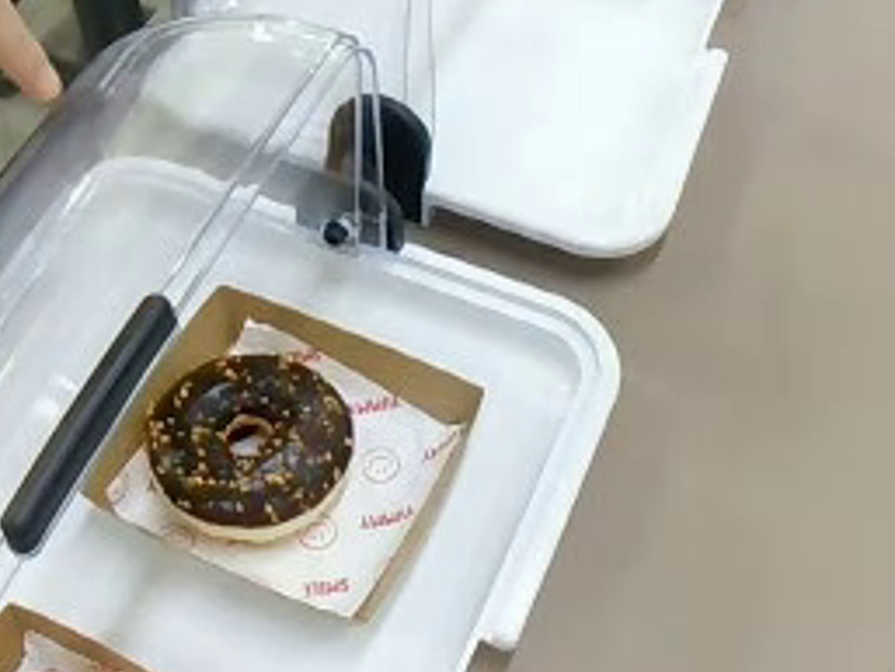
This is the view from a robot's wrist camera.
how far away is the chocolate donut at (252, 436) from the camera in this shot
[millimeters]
568mm
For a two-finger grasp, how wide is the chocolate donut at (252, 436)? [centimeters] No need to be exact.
9cm
